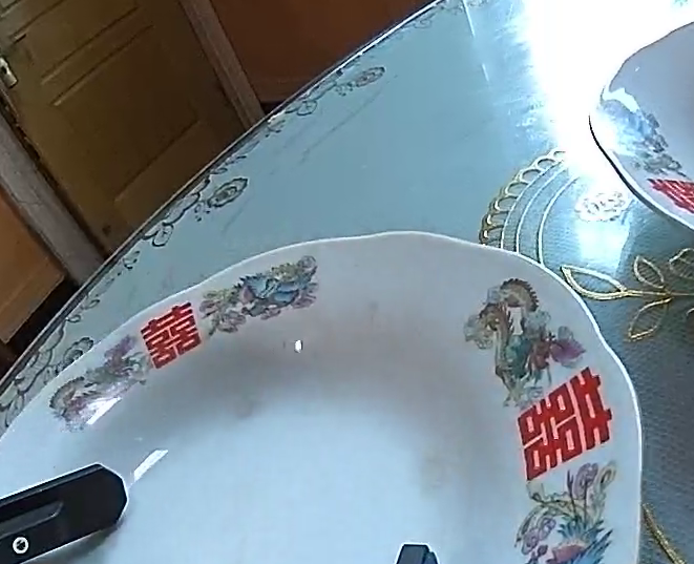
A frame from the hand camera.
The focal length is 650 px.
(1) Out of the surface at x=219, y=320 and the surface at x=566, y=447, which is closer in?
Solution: surface at x=566, y=447
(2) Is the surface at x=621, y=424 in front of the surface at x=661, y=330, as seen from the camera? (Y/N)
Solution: Y
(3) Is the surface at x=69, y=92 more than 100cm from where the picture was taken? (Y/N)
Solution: Y
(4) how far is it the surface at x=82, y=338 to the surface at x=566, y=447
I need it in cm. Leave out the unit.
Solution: 28.1
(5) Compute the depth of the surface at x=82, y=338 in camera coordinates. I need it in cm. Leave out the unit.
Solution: 32.6
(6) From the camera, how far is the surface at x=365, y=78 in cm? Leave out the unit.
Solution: 41.8
